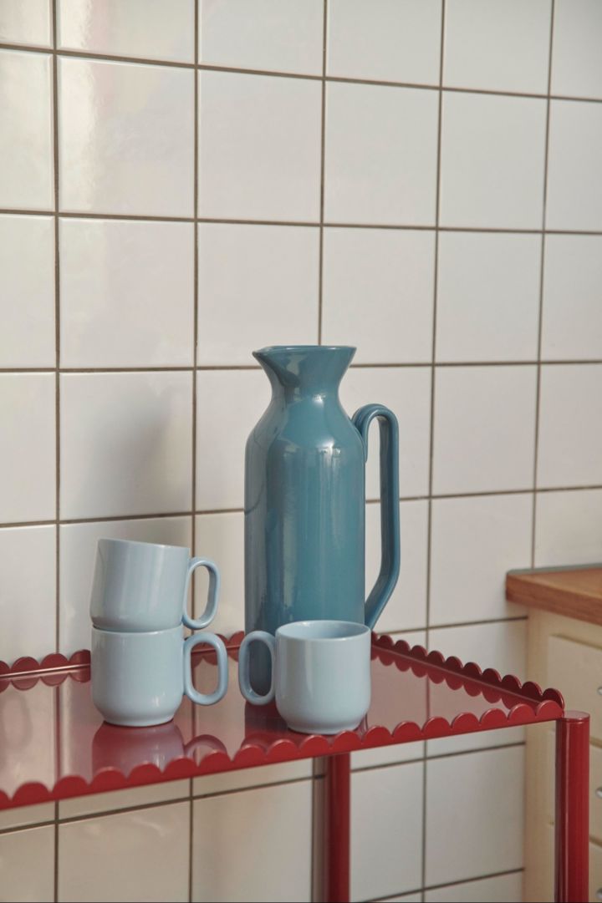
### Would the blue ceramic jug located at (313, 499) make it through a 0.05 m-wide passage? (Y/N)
N

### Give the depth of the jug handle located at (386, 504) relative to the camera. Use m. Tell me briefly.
Close to 1.54 m.

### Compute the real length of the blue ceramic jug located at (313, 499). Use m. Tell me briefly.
Looks like 0.30 m.

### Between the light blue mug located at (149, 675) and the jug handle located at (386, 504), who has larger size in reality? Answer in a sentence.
bigger is the jug handle

